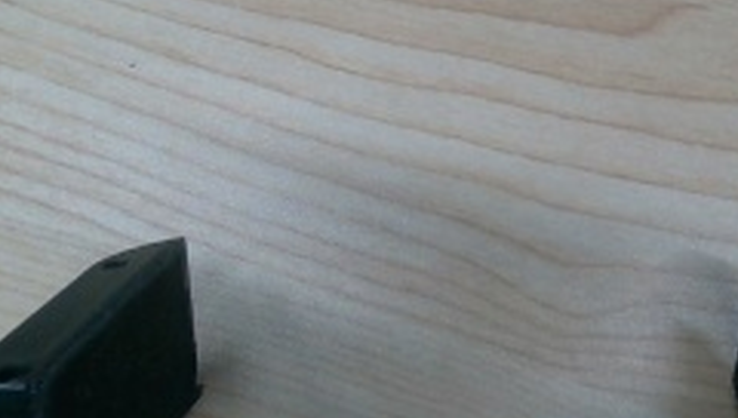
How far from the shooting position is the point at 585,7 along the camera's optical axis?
5.42 inches

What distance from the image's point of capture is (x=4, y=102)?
0.131 m

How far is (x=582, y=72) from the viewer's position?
0.423ft

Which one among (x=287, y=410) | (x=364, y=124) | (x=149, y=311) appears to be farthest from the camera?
(x=364, y=124)

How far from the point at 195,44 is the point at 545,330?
8.8 cm

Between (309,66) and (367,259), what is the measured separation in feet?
0.144

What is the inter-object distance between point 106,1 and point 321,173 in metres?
0.064

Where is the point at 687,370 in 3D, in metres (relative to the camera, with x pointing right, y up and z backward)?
(0.048, -0.025, -0.098)

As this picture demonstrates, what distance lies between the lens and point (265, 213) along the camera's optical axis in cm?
11.6

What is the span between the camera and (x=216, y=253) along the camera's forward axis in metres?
0.112

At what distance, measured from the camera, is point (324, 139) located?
4.85 inches

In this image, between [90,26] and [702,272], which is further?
[90,26]

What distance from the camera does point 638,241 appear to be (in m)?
0.110

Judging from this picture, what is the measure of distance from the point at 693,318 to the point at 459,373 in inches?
1.51

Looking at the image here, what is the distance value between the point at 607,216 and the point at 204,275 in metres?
0.068

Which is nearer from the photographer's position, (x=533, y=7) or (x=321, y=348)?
(x=321, y=348)

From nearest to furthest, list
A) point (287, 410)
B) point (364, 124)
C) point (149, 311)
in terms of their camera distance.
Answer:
point (149, 311) < point (287, 410) < point (364, 124)

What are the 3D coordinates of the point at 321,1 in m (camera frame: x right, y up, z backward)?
(-0.010, 0.043, -0.141)

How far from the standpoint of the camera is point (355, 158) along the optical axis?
0.397 feet

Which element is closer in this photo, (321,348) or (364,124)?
(321,348)

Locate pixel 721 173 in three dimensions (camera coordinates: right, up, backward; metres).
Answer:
(0.062, 0.006, -0.116)

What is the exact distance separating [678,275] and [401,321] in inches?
1.80

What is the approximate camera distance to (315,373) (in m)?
0.101
